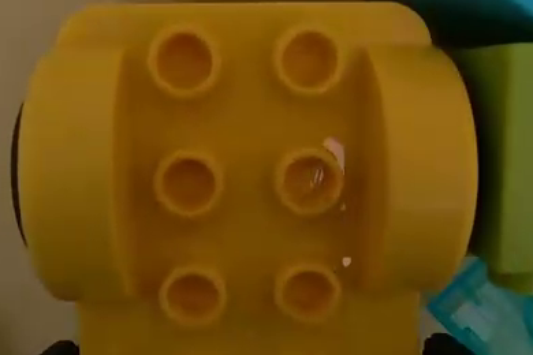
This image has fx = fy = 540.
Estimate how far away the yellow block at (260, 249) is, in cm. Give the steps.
True size ≈ 5.4 cm
Opposite edges: (28, 249), (465, 249)
Apparent size = 465 − 28 = 437 px
Distance from the camera = focal length × true size / apparent size = 540 × 5.4 / 437 = 6.7 cm
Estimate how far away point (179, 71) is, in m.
0.066
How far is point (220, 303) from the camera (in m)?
0.069
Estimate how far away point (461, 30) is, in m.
0.082
